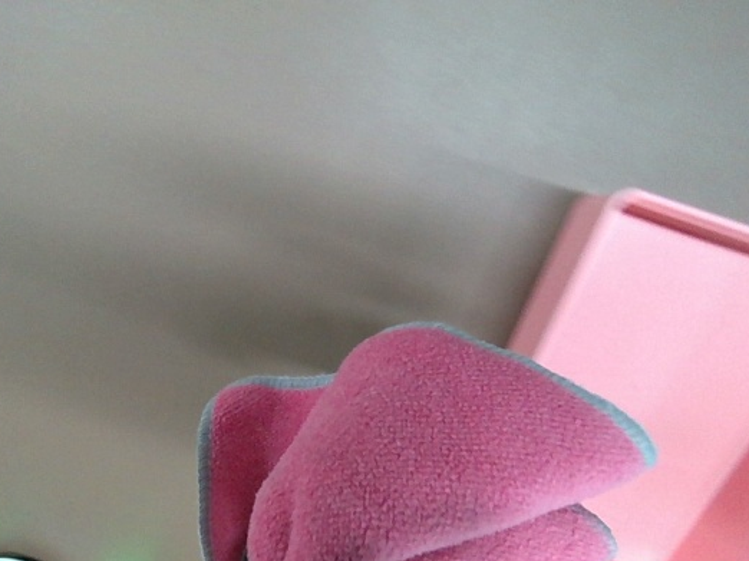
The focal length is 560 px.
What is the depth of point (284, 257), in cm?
47.2
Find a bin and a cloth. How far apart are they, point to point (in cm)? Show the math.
Bin: at (682, 373), depth ~ 45.0 cm
Cloth: at (438, 446), depth ~ 13.8 cm
Gap in the image plane ~ 26.3 cm
Depth gap = 45.0 - 13.8 = 31.2 cm
Straight-line distance = sqrt(gap in the image plane**2 + depth gap**2) = sqrt(26.3**2 + 31.2**2) = 40.8 cm
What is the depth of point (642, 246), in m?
0.420
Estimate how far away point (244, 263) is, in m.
0.479
